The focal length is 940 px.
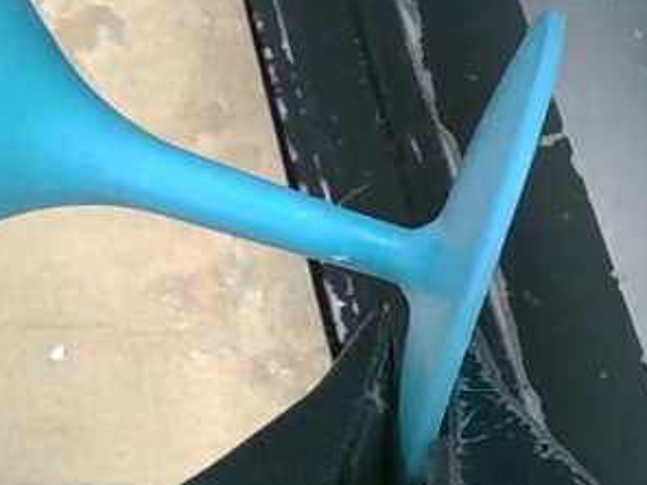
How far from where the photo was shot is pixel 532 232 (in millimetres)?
365

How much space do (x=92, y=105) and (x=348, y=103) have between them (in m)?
0.266

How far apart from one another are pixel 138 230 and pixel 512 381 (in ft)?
0.513

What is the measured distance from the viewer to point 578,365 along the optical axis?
13.76 inches

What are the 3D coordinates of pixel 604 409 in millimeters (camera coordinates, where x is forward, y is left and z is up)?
(345, -105, -63)

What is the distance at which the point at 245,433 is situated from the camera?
14.13 inches

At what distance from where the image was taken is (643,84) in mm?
381

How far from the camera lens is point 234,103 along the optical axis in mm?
396

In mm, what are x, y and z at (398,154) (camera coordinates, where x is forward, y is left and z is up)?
(381, -32, 36)

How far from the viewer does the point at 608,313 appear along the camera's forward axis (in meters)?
0.354

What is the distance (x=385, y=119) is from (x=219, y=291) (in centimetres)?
9.6

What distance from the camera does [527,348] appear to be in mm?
353

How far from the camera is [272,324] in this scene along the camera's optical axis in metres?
0.370

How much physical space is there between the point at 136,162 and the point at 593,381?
0.857 ft

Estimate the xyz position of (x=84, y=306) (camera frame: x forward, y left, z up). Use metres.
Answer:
(0.376, 0.088, -0.024)

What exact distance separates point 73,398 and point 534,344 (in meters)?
0.171

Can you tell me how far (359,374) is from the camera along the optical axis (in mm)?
119
